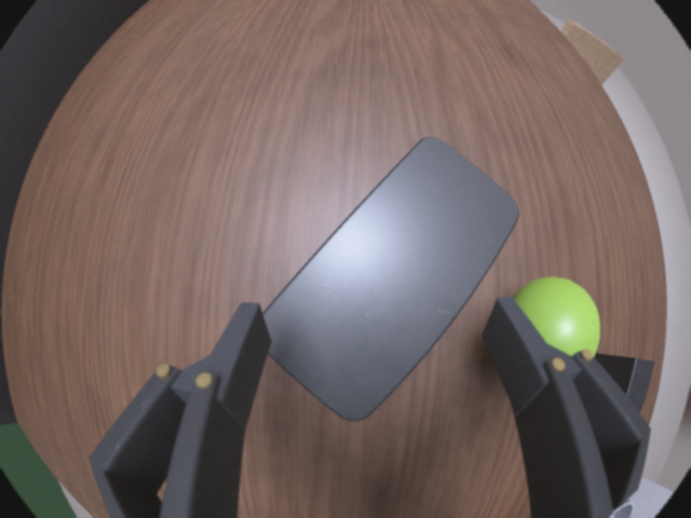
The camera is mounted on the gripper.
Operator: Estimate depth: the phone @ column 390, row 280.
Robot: 11.8 centimetres.
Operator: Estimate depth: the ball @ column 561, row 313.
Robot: 7.0 centimetres.
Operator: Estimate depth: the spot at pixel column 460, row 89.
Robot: 14.8 centimetres.
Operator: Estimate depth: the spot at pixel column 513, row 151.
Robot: 13.6 centimetres.
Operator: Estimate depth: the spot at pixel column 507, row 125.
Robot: 14.1 centimetres.
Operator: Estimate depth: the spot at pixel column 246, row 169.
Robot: 14.3 centimetres.
